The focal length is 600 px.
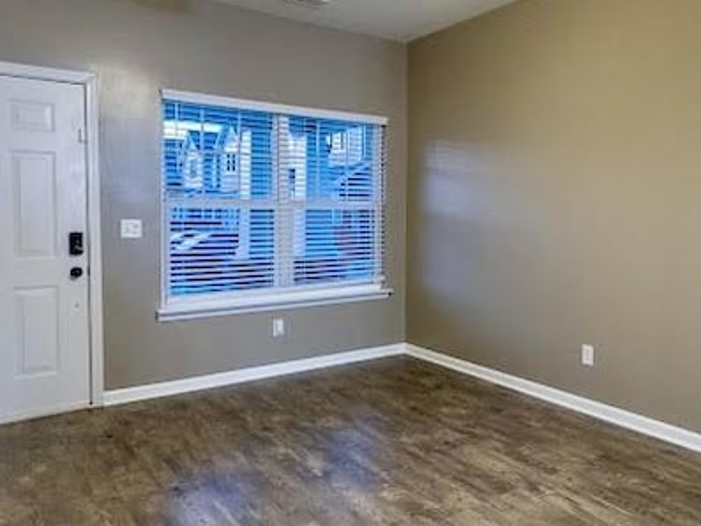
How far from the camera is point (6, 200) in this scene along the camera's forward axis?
147 inches

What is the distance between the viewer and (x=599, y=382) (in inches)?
143

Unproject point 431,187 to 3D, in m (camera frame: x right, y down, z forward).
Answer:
(0.69, -0.63, 4.96)

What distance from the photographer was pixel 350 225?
5.09 metres

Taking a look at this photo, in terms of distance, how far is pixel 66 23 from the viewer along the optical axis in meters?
3.83

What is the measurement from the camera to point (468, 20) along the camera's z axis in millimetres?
4473

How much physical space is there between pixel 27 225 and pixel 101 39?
124 centimetres

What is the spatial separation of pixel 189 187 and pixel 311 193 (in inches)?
37.5

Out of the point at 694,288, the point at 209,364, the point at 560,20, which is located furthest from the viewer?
the point at 209,364

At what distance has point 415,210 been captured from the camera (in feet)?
16.9

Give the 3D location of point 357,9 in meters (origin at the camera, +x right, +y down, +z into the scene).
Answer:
(0.06, -1.85, 4.34)

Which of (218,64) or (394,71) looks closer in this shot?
(218,64)

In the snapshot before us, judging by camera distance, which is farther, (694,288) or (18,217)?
(18,217)

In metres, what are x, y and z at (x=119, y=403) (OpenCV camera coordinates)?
(-1.49, 0.91, 4.14)

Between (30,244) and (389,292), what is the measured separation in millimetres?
2684

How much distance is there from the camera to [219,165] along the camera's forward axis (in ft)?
14.7

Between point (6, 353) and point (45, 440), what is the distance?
63 centimetres

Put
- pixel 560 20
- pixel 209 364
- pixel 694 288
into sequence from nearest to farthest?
pixel 694 288 < pixel 560 20 < pixel 209 364

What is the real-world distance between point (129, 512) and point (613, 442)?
246 centimetres

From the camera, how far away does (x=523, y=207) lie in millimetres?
4107

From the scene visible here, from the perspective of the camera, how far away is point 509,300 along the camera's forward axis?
4.26m

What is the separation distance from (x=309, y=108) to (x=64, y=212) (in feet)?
6.15
